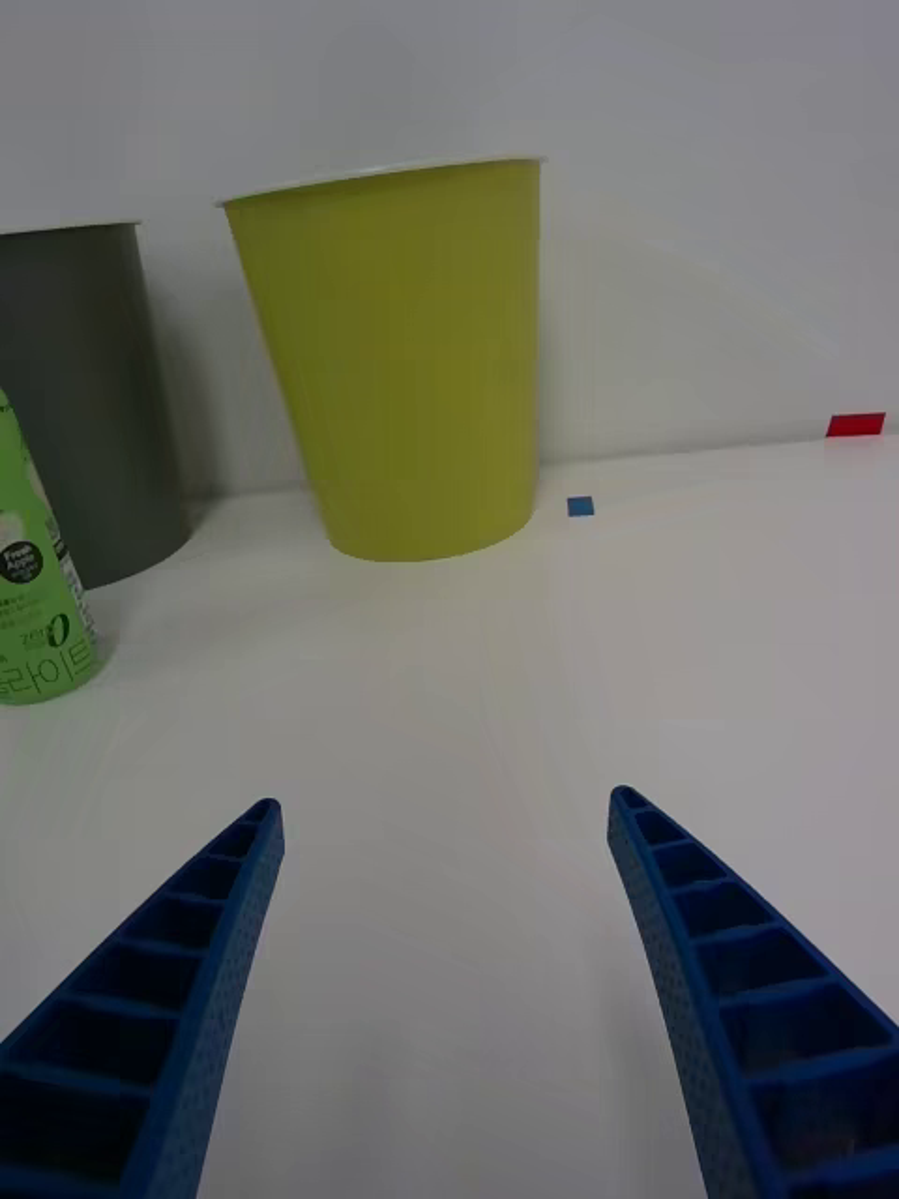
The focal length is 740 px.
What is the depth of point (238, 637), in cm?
43.2
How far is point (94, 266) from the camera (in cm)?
44.8
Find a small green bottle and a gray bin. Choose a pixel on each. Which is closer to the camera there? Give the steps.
Small green bottle: at (47, 634), depth ≈ 37.9 cm
Gray bin: at (79, 360), depth ≈ 46.0 cm
Compare the depths: 37.9 < 46.0
Answer: small green bottle
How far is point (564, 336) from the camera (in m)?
0.59
